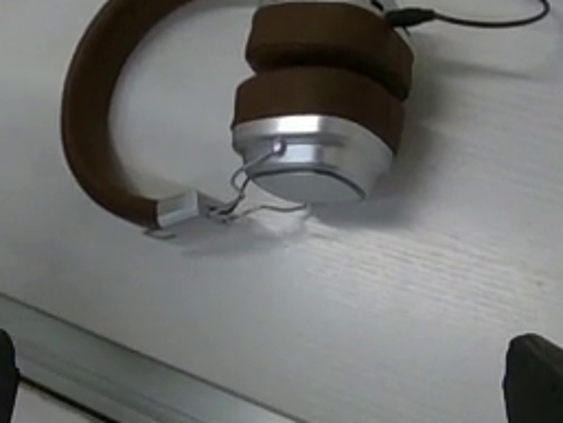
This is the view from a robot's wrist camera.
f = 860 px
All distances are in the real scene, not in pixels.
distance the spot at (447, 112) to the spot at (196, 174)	142 mm
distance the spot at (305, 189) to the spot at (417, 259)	64 mm
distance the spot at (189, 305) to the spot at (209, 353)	29 mm
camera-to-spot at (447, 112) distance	422 mm
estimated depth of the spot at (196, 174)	476 mm
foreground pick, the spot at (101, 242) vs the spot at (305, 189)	The spot at (305, 189)
